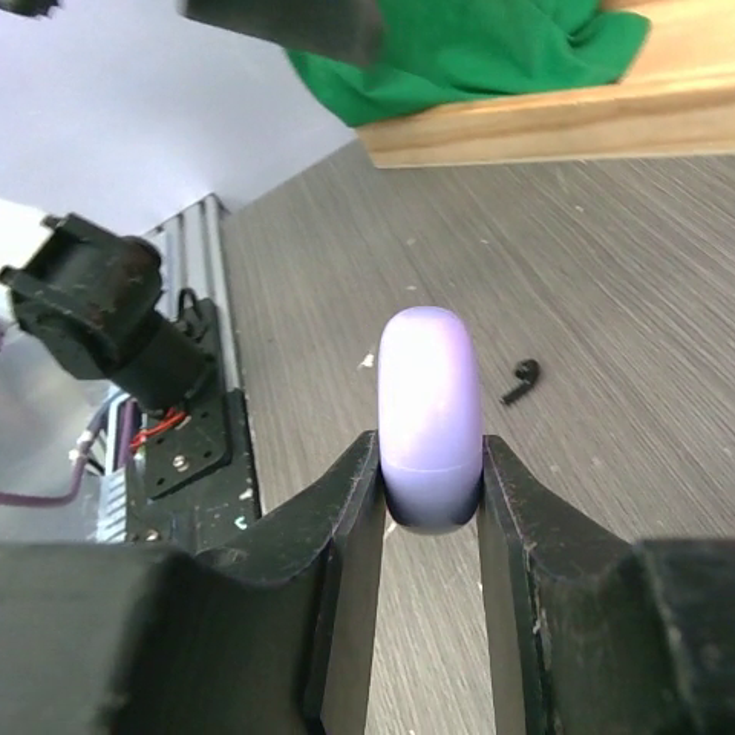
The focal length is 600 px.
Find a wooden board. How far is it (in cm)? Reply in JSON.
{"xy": [718, 80], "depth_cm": 37.5}
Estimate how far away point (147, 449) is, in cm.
45.2
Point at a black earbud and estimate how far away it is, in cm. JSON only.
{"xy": [529, 368], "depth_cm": 35.6}
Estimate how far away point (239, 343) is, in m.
0.504
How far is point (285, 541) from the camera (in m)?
0.081
